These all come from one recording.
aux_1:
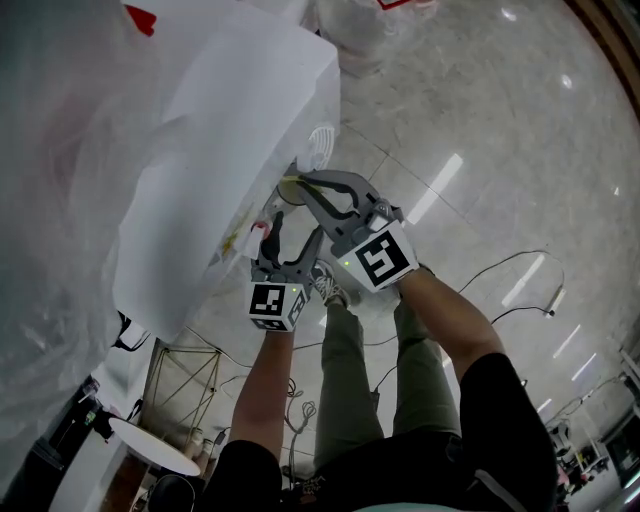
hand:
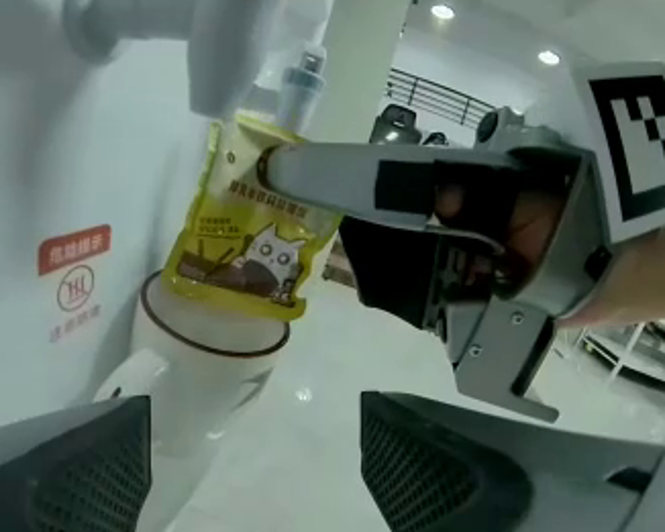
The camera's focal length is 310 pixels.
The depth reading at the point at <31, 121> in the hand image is 2.0 inches.
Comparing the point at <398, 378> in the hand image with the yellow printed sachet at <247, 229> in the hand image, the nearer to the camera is the yellow printed sachet at <247, 229> in the hand image.
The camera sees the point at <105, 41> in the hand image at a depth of 2.4 inches.
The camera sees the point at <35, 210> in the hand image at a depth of 2.5 inches.
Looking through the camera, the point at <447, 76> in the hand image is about 242.4 inches away.
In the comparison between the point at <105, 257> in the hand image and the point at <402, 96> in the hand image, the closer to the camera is the point at <105, 257> in the hand image.
